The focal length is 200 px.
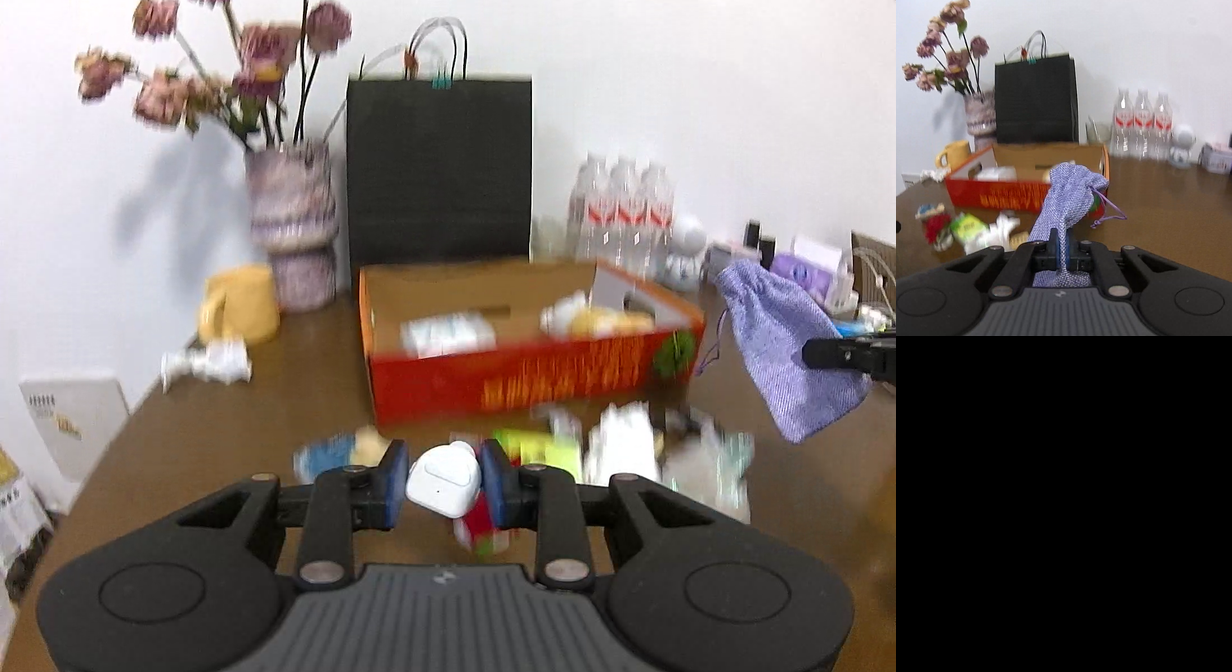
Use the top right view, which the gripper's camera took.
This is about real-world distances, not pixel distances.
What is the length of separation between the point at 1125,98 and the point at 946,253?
0.60 m

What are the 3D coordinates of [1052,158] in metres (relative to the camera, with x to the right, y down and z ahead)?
(-0.031, -0.025, 0.546)

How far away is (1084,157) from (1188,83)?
1.442ft

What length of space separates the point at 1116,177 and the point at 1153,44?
1.500 ft

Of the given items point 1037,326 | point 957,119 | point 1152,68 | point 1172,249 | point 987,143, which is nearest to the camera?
point 1037,326

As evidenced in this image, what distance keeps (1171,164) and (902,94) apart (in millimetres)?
1381

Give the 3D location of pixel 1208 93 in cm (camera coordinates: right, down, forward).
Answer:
(48.6, -26.6, 50.6)

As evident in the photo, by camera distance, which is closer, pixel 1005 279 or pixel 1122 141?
pixel 1005 279

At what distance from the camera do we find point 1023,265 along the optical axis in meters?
0.07

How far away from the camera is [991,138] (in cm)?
67.0

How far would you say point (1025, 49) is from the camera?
553mm

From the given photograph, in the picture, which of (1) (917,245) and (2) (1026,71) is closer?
(1) (917,245)

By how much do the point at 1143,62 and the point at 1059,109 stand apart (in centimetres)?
32.0

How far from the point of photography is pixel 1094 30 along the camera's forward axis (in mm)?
534

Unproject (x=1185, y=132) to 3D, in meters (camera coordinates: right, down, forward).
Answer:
(0.370, -0.116, 0.520)

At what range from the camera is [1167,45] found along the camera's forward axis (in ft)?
1.60

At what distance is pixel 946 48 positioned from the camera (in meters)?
0.67

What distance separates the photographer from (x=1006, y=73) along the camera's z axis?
0.55 m

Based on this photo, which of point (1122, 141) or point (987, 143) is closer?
point (1122, 141)

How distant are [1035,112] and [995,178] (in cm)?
25.6

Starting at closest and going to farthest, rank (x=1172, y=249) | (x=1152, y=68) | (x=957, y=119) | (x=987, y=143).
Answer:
(x=1172, y=249) → (x=1152, y=68) → (x=987, y=143) → (x=957, y=119)

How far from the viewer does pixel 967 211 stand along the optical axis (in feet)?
1.20

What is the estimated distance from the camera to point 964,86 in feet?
1.94
